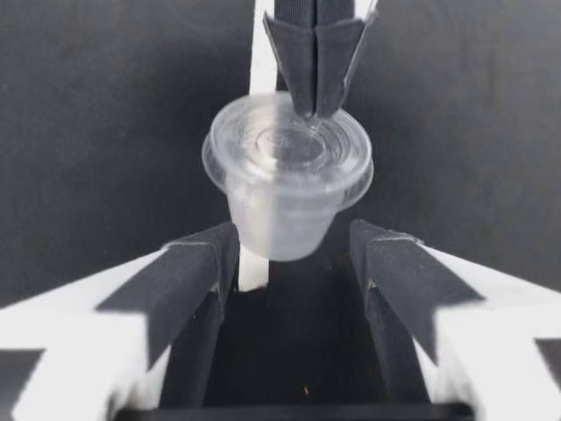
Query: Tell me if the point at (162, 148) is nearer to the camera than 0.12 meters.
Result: Nope.
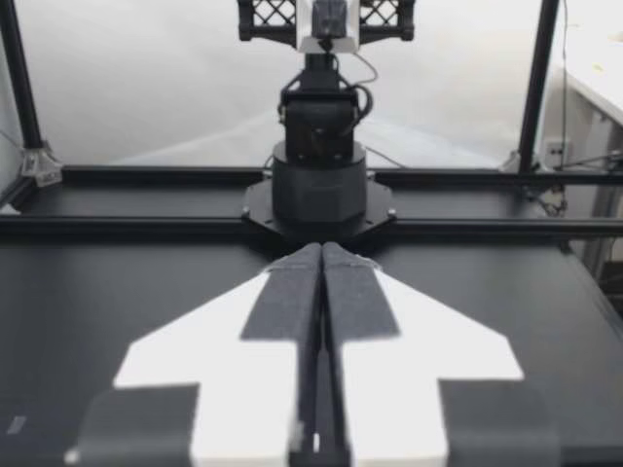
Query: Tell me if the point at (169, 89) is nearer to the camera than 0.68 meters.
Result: Nope.
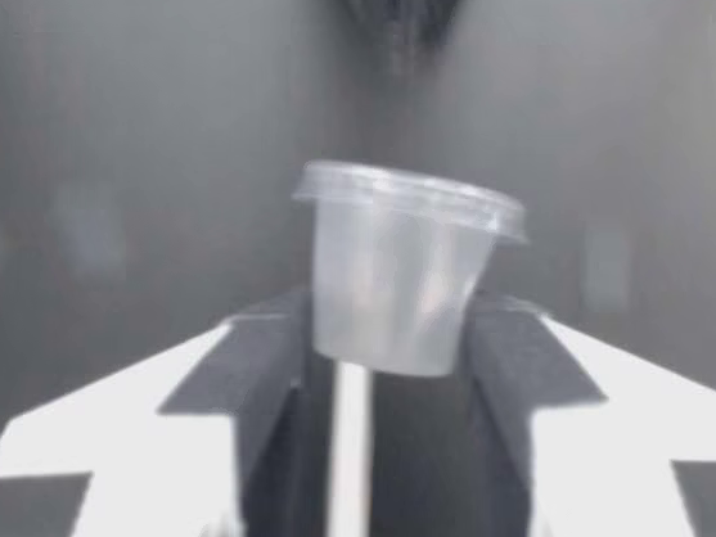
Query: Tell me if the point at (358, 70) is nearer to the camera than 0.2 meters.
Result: Nope.
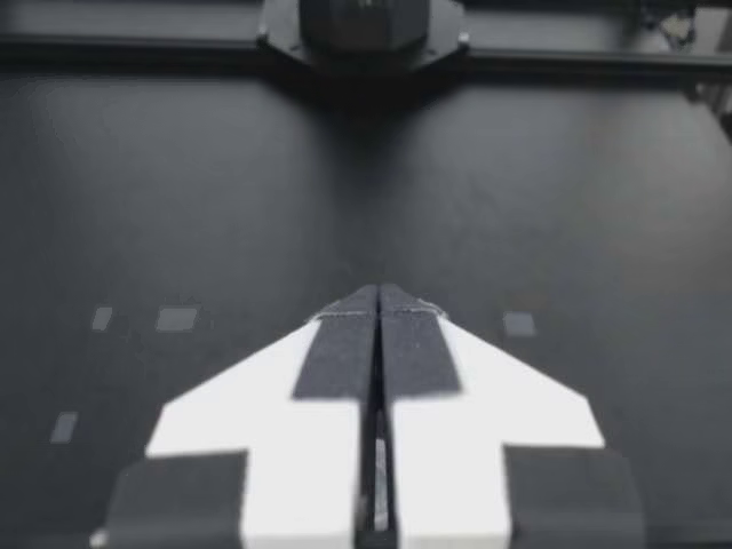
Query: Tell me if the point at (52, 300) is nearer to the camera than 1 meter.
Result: Yep.
